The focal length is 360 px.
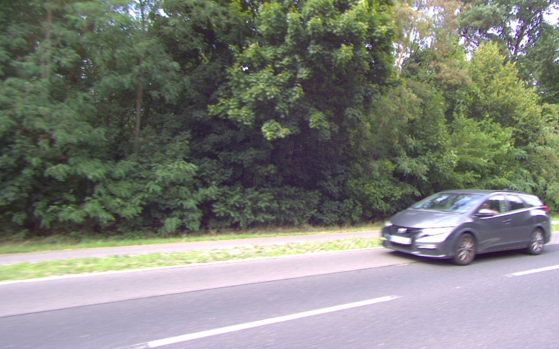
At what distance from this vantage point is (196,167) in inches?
578

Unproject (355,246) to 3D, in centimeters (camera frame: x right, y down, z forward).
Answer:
(180, 163, 849)

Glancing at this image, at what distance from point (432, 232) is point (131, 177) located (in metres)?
10.4

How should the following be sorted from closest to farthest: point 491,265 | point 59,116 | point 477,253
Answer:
point 491,265 → point 477,253 → point 59,116

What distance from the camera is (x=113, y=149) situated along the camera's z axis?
16859 millimetres

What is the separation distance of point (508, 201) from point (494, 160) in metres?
15.4

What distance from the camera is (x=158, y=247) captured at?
8325 mm

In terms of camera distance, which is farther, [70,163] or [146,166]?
[146,166]

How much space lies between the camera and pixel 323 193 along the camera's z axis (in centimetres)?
1711

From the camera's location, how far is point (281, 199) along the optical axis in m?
15.0

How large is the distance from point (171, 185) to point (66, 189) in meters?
3.36

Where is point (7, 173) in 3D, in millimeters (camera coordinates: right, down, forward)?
(-8072, -18, 11008)

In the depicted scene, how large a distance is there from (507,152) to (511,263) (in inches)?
706

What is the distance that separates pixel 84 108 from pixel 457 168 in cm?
1825

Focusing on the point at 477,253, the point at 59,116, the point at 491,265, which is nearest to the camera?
the point at 491,265

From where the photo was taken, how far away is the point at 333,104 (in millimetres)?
17876

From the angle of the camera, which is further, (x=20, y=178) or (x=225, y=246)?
(x=20, y=178)

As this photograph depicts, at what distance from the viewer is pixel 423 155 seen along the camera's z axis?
17369 millimetres

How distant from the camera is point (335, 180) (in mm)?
17742

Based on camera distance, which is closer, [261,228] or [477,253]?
[477,253]

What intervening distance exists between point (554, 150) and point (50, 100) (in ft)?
103

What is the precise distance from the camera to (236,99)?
42.3 feet

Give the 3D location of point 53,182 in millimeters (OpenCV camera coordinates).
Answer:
(-7433, 262, 12187)
